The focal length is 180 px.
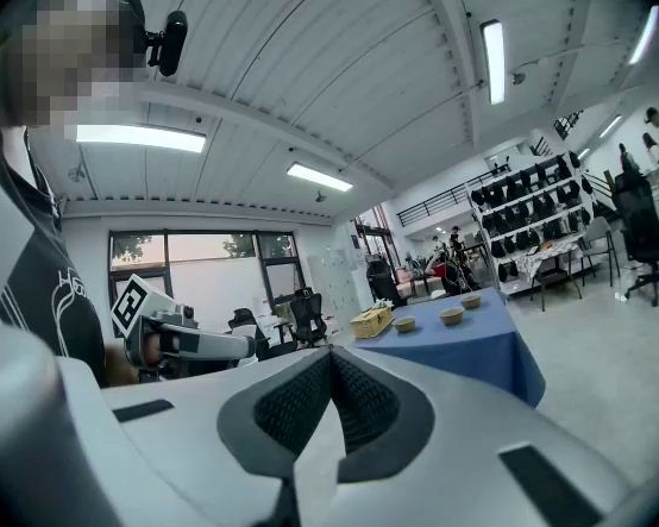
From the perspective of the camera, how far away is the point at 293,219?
13.373ft

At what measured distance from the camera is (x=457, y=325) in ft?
2.084

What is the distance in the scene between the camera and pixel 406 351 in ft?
2.067

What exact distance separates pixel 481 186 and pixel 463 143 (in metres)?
1.263

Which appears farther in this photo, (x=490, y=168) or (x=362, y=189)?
(x=490, y=168)

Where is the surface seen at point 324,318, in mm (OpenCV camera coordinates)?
(-117, 1187, 3786)

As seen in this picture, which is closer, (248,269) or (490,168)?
(248,269)

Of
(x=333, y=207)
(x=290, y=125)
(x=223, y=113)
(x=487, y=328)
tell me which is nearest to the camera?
(x=487, y=328)

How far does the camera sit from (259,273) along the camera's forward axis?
3602 mm

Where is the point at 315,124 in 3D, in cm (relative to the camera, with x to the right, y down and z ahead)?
(-17.3, -168.4, 183.9)

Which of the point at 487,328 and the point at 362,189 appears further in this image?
the point at 362,189

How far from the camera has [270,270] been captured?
3.767 meters

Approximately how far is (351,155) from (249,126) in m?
1.659

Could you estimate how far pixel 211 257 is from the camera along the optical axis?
3009 millimetres

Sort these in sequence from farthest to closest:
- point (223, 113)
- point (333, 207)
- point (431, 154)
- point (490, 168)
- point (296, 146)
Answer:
1. point (490, 168)
2. point (333, 207)
3. point (431, 154)
4. point (296, 146)
5. point (223, 113)

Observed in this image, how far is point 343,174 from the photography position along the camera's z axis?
10.019 feet

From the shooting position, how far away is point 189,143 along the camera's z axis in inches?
47.34

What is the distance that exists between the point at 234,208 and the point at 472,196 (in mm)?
4138

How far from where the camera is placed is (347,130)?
205.0cm

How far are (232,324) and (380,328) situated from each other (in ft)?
6.539

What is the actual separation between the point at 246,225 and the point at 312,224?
1.717m

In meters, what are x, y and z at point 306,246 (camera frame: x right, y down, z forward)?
(-0.559, -0.402, 4.277)

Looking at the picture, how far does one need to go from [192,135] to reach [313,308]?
264.7 centimetres
